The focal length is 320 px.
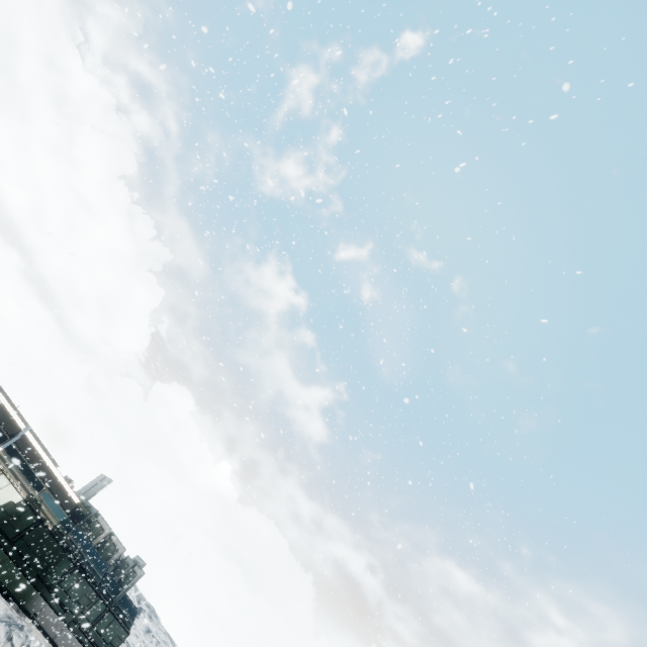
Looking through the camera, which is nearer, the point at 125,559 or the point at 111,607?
the point at 111,607

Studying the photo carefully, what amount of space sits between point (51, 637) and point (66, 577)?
2822mm

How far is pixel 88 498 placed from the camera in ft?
81.2

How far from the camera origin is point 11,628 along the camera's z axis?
1535 cm

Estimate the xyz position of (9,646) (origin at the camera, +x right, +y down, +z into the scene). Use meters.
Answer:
(-14.09, 14.50, 14.52)

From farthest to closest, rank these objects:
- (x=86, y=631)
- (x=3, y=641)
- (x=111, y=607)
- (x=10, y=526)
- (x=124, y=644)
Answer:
(x=124, y=644)
(x=111, y=607)
(x=86, y=631)
(x=10, y=526)
(x=3, y=641)

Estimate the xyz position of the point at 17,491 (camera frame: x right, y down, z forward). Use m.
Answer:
(-17.18, 9.46, 18.17)

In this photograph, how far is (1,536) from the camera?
17.5 metres

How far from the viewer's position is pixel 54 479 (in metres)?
21.3

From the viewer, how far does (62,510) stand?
20203mm

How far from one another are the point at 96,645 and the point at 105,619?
4.13ft

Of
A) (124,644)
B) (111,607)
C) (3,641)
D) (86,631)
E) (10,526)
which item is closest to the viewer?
(3,641)

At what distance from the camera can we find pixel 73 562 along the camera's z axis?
1934cm

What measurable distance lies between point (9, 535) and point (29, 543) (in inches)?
44.6

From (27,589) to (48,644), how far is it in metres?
3.61

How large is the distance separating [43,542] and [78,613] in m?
4.85

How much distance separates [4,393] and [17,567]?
38.2 ft

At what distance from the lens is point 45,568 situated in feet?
60.6

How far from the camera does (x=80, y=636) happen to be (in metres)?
19.0

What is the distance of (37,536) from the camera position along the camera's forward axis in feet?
60.5

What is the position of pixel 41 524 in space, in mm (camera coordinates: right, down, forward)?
(-16237, 11573, 18656)

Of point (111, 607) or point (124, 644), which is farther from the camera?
point (124, 644)

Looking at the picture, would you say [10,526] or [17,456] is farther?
[17,456]
